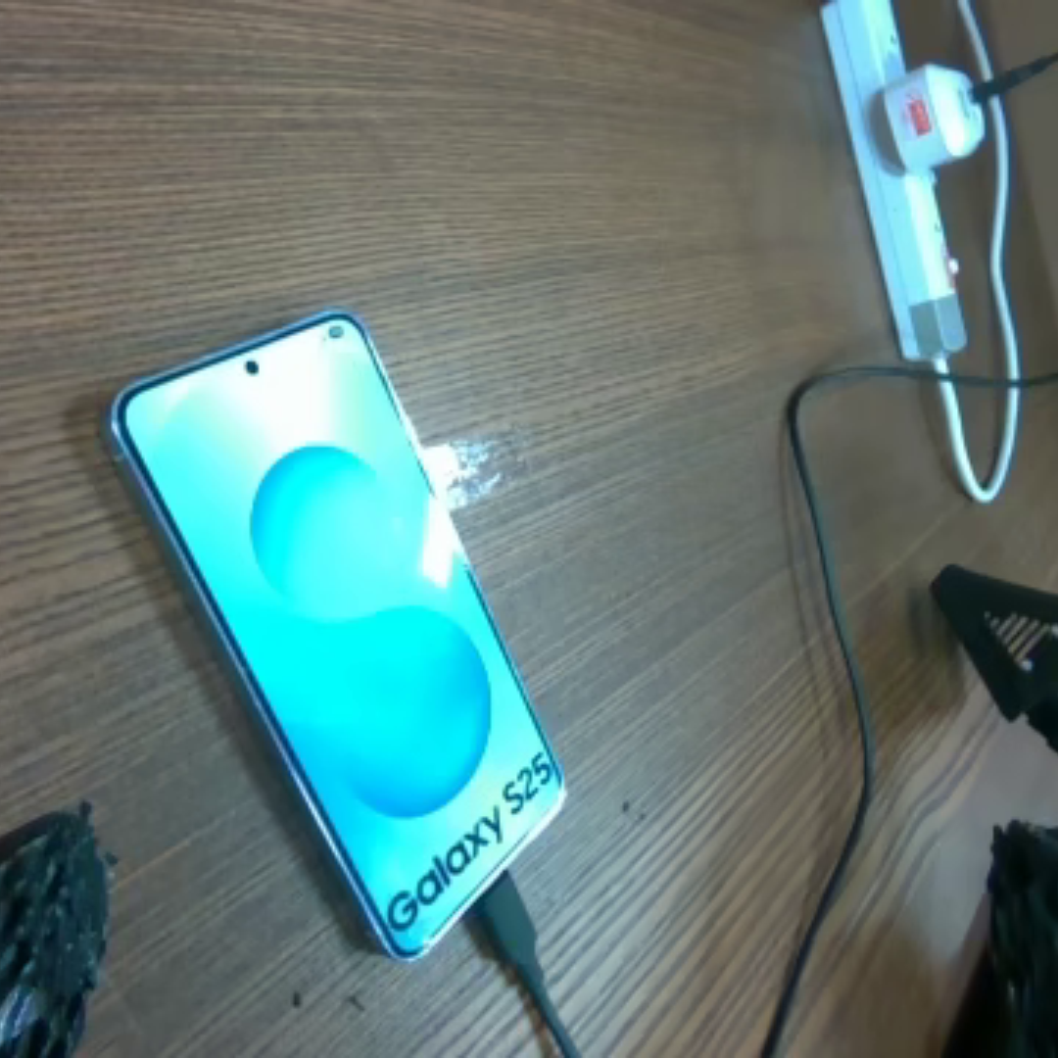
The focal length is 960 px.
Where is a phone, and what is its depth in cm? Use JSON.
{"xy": [265, 442], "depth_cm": 21.3}
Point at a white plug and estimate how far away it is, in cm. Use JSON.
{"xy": [933, 116], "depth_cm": 49.0}
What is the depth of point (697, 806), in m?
0.331
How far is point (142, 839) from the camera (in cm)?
18.8
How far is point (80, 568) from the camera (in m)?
0.186
